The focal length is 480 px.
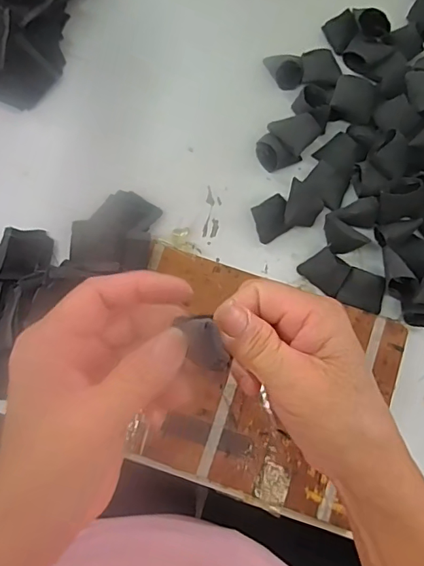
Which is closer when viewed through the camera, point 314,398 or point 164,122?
point 314,398

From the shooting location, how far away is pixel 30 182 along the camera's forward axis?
468mm

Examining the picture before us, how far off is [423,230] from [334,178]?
0.319 feet

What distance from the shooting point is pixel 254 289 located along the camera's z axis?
0.237m

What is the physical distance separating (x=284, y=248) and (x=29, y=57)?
31.3cm

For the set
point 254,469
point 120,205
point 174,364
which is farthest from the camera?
point 120,205

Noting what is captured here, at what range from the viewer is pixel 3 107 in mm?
478

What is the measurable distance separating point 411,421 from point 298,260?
175 millimetres

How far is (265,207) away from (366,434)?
0.278m

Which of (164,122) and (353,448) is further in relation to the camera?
(164,122)

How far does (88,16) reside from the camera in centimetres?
50.2

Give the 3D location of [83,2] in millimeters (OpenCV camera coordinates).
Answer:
(-137, -300, 503)

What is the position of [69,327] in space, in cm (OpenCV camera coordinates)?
(-6.1, 1.9, 20.6)

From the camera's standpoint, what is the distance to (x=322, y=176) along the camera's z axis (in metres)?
0.442

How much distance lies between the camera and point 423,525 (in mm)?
221

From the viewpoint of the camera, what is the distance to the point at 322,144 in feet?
1.539

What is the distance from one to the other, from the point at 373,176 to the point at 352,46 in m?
0.153

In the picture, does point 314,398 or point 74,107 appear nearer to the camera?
point 314,398

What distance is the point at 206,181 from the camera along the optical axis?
46.6 centimetres

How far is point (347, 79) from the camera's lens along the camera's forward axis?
0.447 m

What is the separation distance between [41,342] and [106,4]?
0.445 metres

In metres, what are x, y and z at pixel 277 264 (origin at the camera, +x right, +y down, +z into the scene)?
(0.063, -0.018, 0.450)

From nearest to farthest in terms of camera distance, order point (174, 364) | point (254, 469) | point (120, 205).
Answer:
point (174, 364)
point (254, 469)
point (120, 205)
